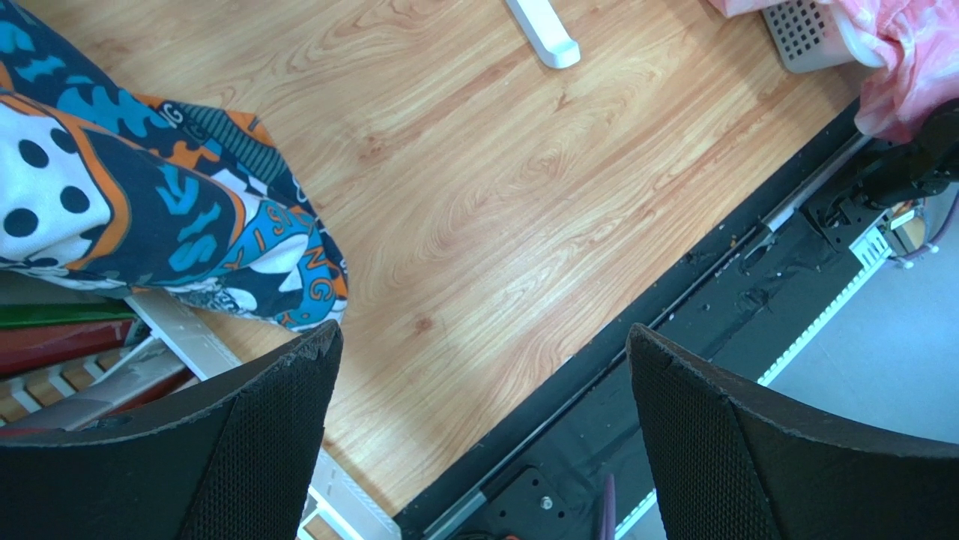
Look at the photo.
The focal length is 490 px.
distance, fingertips to the hanging cartoon-print garment at (x=135, y=214) = 163 millimeters
